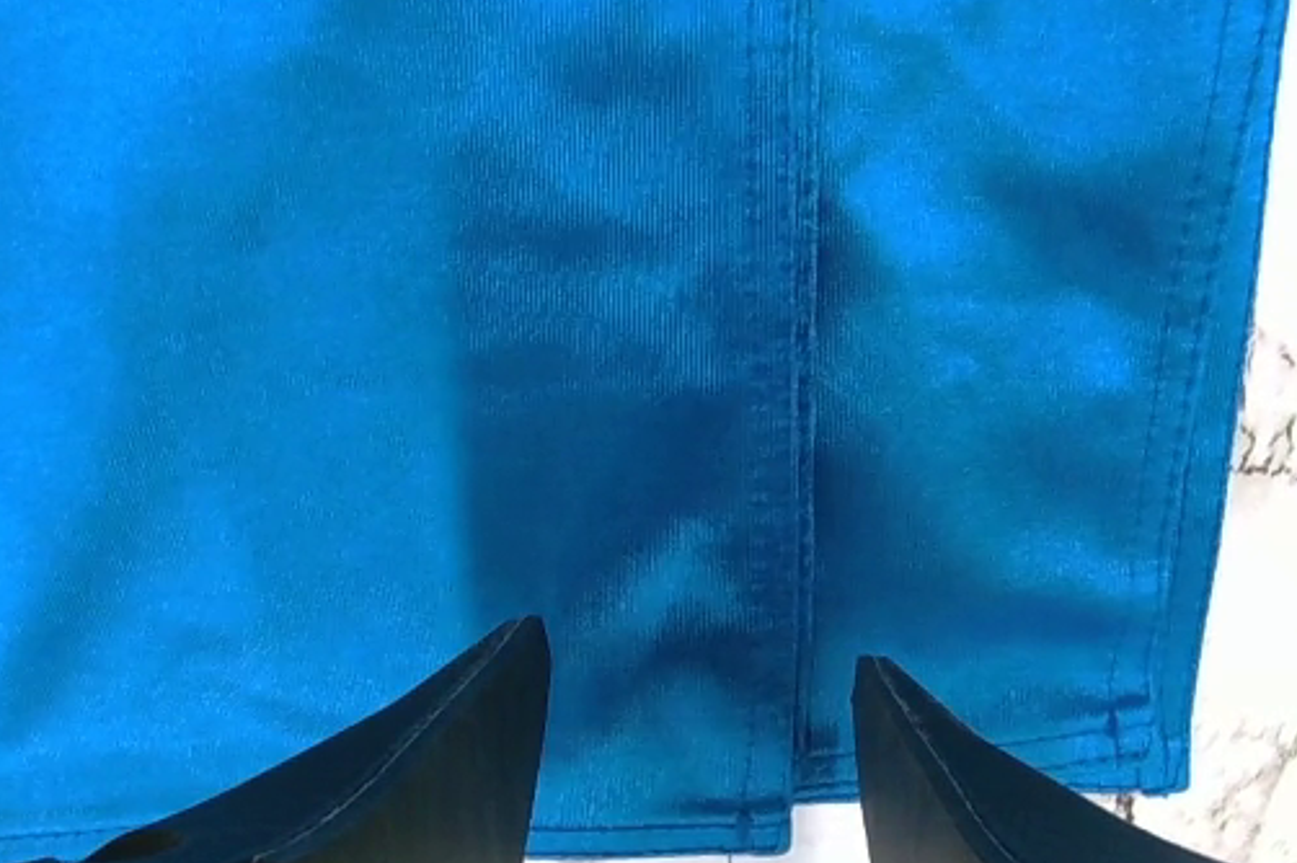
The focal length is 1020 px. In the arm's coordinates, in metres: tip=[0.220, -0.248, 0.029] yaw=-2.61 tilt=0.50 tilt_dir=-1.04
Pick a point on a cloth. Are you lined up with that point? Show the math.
Cloth: pixel (745, 301)
Spot straight below the gripper: (692, 637)
Offset right in the picture: about 0.009 m
Offset up in the picture: about 0.053 m
Picture right, in the arm's axes = (cos(yaw), sin(yaw)) = (cos(-2.61), sin(-2.61)) = (-0.862, -0.507)
Picture up, in the arm's axes = (-sin(yaw), cos(yaw)) = (0.507, -0.862)
Move = offset right * picture right + offset up * picture up = 0.009 * (-0.862, -0.507) + 0.053 * (0.507, -0.862) = (0.019, -0.050) m
Goal = tip + move = (0.220, -0.248) + (0.019, -0.050) = (0.239, -0.298) m
Distance to move = sqrt(0.019^2 + (-0.050)^2) = 0.053 m
Lined up (within 0.02 m)? 0.053 >= 0.02, so no
